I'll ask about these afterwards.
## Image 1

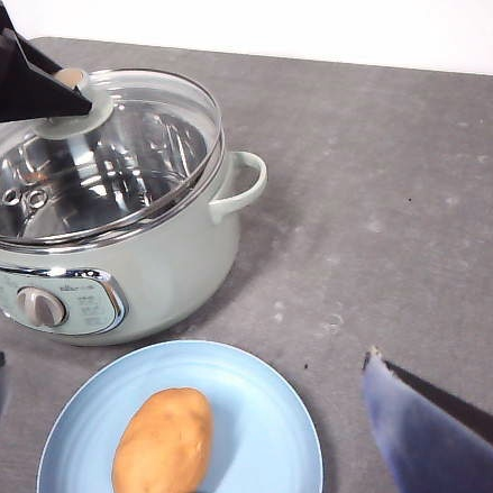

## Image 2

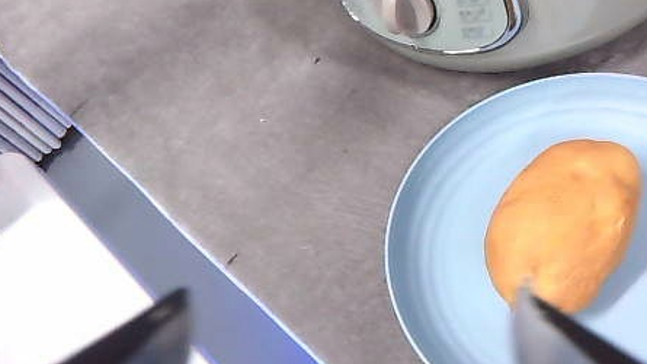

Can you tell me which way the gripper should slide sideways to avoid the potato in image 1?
right
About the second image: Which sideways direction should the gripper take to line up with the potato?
right
